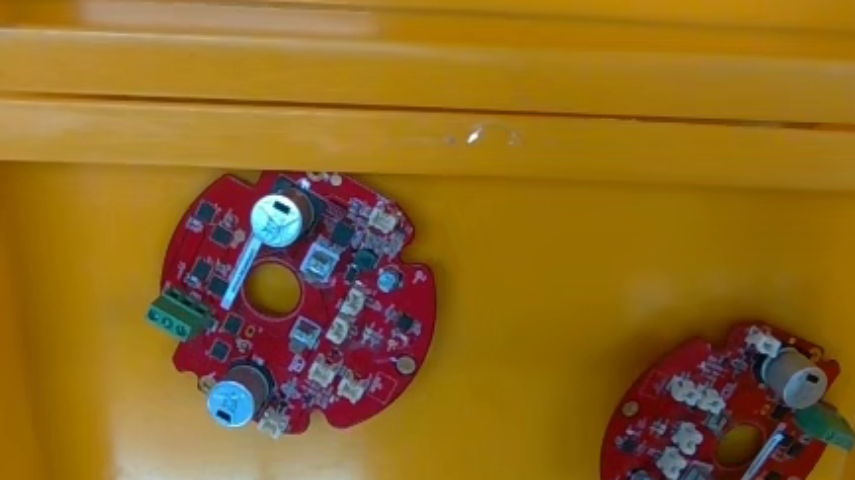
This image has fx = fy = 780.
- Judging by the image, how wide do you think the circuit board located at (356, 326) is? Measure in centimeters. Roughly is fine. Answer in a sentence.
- For the circuit board located at (356, 326), the width is 9 cm.
